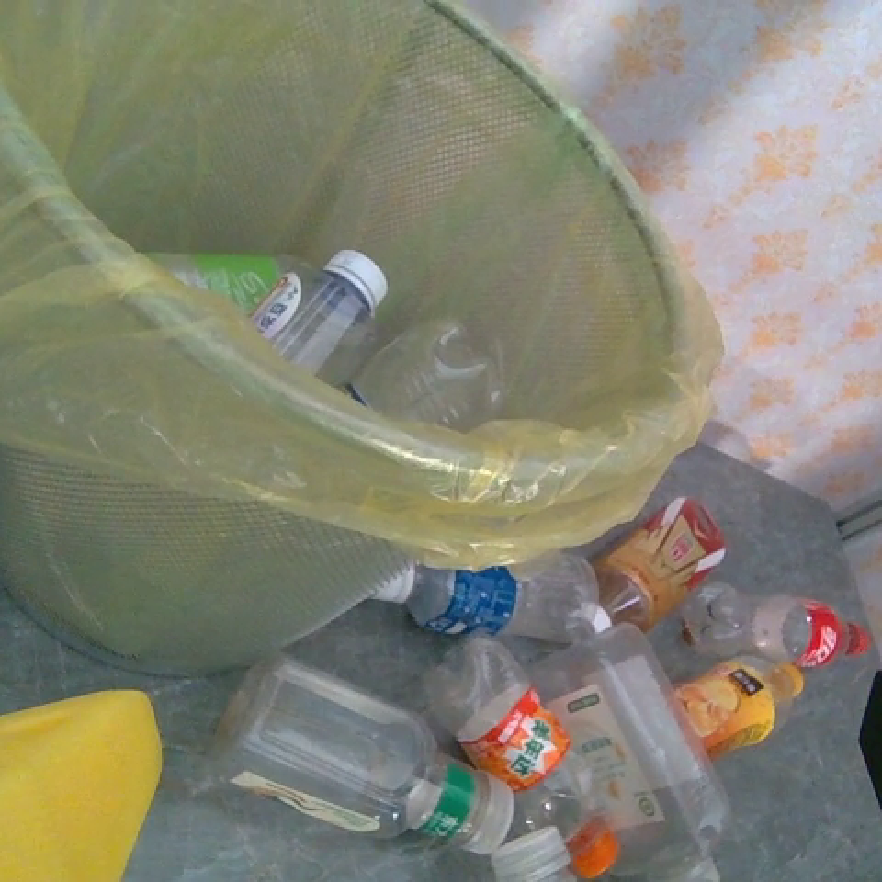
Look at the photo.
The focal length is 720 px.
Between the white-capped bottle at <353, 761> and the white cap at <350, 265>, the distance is 247 millimeters.
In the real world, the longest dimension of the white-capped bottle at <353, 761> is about 163 millimeters.
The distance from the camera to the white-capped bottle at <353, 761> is 360 millimeters.
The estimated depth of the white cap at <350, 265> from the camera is 356 millimeters.
